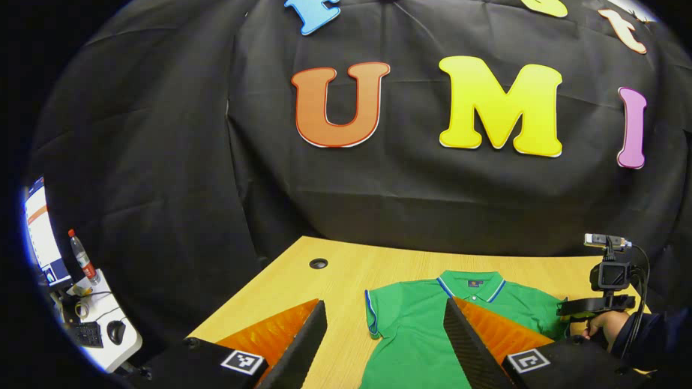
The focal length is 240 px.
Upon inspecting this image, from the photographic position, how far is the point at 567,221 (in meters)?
0.460

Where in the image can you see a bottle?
(83, 258)

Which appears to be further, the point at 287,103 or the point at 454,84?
the point at 287,103

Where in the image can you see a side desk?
(124,346)

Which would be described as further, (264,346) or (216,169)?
(216,169)

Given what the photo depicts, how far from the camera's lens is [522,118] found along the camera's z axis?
1.533 feet

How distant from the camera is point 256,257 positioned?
3.008 feet

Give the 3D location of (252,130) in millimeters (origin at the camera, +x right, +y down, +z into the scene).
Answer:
(-339, -255, 780)

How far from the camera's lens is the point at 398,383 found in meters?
0.260

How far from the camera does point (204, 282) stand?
0.732 m

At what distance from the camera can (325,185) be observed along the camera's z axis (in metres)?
0.753

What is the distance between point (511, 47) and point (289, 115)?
2.394ft

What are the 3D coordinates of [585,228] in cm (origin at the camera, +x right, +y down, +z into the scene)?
(67.8, 9.9, 42.4)

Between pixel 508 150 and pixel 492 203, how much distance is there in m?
0.172

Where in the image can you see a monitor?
(41, 233)

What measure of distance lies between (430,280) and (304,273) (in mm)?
335

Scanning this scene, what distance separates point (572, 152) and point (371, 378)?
2.475 ft

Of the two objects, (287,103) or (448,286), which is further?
(287,103)

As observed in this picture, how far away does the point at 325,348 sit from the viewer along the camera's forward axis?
358mm

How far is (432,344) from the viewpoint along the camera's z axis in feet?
1.086

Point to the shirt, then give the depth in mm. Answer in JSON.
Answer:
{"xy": [422, 376], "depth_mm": 264}
